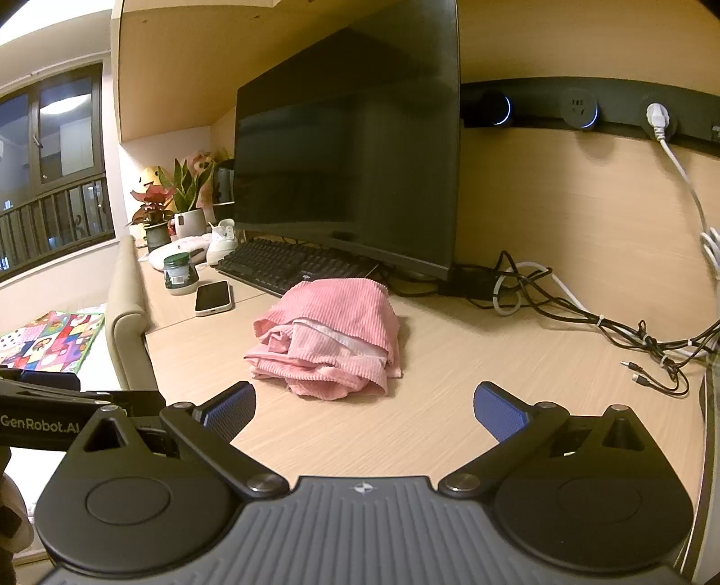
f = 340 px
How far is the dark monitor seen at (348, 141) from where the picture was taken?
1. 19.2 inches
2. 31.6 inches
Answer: 1
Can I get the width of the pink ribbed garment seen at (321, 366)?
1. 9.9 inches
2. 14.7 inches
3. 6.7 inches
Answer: 3
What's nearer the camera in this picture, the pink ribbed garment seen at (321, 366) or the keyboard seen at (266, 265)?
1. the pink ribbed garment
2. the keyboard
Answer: 1
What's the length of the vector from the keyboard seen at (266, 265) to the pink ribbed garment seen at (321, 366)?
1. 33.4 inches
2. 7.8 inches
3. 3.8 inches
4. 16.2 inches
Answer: 4
